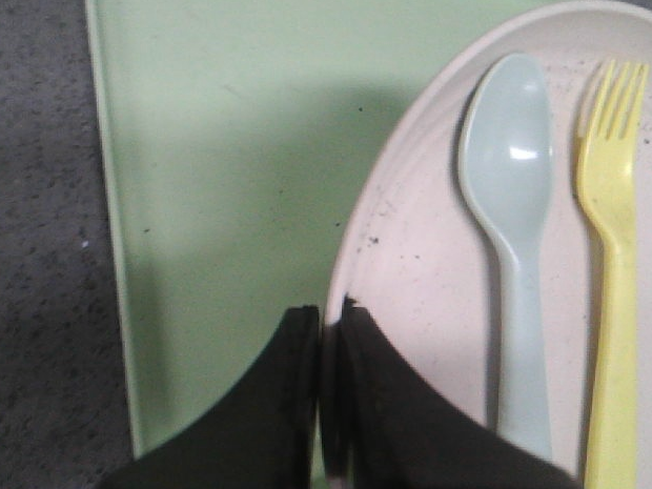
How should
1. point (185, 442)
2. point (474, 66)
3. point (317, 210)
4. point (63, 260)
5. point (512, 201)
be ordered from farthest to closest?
point (317, 210) > point (63, 260) > point (512, 201) > point (474, 66) > point (185, 442)

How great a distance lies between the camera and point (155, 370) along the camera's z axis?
0.202 m

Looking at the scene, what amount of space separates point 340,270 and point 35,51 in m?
0.174

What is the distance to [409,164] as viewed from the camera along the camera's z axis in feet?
0.483

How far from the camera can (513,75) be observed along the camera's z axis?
0.151 metres

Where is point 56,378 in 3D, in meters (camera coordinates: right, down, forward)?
(-0.097, 0.048, 0.189)

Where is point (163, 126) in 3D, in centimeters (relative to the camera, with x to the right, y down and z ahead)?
(-7.1, -5.2, 22.5)

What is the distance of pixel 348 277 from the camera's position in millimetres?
126

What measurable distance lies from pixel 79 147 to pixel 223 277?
78 millimetres

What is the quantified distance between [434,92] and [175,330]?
0.456ft

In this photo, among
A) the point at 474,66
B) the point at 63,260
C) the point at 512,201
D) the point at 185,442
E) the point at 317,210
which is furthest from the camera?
the point at 317,210

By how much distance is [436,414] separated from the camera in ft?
0.247

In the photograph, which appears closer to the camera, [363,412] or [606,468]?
[363,412]

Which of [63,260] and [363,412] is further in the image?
[63,260]

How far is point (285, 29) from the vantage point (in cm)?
26.3

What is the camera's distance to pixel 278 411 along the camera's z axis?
0.247ft

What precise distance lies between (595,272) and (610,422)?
1.97 inches

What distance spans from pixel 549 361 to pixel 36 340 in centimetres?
17.9

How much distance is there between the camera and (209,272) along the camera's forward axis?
0.724 ft

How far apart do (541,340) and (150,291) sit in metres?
0.145

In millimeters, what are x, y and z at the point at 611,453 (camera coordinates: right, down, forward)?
(96, 70, 177)

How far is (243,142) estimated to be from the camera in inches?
9.45

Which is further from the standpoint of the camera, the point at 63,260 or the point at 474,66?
the point at 63,260
